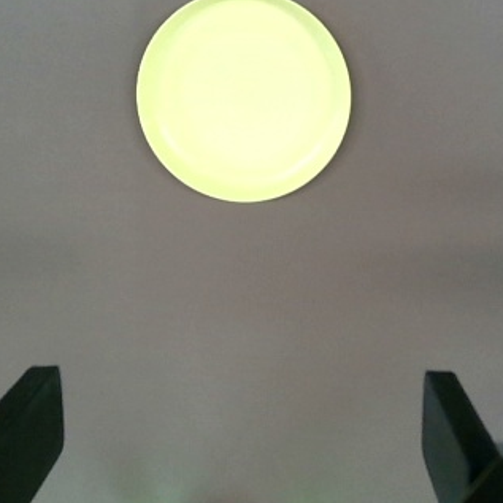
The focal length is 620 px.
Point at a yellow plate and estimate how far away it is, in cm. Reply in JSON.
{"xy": [245, 95], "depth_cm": 54.5}
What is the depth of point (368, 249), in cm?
58.3
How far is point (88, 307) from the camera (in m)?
0.60
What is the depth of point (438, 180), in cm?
56.7
